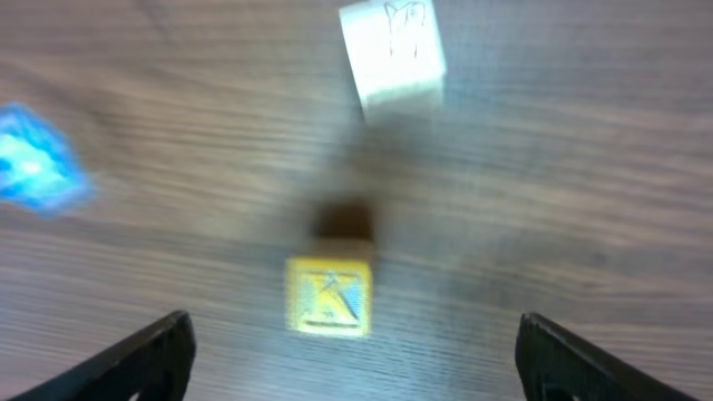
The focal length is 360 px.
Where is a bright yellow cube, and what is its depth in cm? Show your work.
Position in the image: (328, 282)
Edge pixels: (327, 334), (330, 257)
Size in pixels = √((330 − 327)² + (334 − 257)²) = 77 px
Physical size ≈ 3.0 cm
Distance = focal length × physical size ÷ size in pixels = 360 × 3.0 ÷ 77 = 14.0 cm
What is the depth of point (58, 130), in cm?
16.9
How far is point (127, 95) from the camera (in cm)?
16.4
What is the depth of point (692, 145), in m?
0.144
